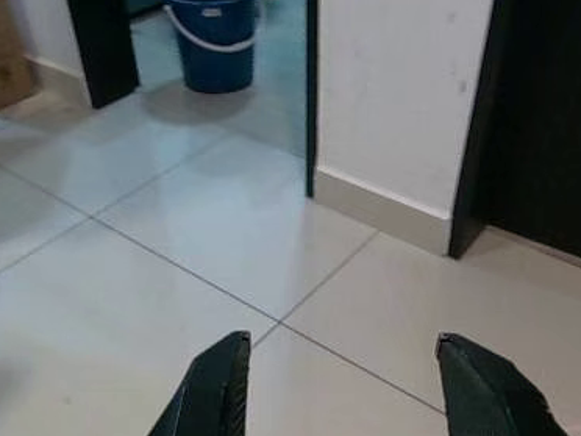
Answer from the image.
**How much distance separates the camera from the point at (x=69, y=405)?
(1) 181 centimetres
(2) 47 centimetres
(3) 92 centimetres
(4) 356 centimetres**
(3) 92 centimetres

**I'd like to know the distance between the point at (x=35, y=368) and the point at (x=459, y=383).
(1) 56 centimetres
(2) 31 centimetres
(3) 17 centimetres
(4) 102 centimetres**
(4) 102 centimetres

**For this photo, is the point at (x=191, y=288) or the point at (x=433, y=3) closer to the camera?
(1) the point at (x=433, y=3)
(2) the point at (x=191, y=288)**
(1) the point at (x=433, y=3)

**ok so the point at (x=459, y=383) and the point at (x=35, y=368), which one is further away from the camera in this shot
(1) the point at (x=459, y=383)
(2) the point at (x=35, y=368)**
(2) the point at (x=35, y=368)

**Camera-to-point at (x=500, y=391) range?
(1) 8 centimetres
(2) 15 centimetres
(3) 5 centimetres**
(1) 8 centimetres

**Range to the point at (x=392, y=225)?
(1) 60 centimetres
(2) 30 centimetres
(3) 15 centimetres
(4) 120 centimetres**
(4) 120 centimetres

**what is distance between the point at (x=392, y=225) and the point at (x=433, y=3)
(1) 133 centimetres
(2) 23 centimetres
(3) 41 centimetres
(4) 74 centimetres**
(3) 41 centimetres

